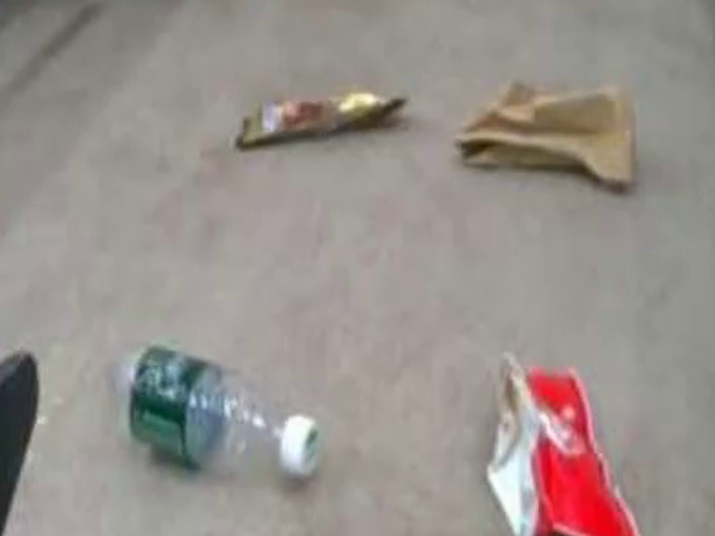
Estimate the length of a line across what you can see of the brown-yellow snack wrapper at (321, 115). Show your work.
True size ≈ 20.2 cm
Edge pixels: (240, 128), (406, 102)
Size in the image = sqrt((406 - 240)^2 + (128 - 102)^2) = 168 px
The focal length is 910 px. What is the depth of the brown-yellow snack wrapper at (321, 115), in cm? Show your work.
Depth = focal length * true size / size in the image = 910 * 20.2 / 168 = 109.4 cm
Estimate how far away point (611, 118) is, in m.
0.926
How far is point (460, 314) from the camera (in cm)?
80.9
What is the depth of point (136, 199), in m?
1.034
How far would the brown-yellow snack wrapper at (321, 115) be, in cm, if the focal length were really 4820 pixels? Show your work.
Depth = focal length * true size / size in the image = 4820 * 20.2 / 168 = 579.5 cm
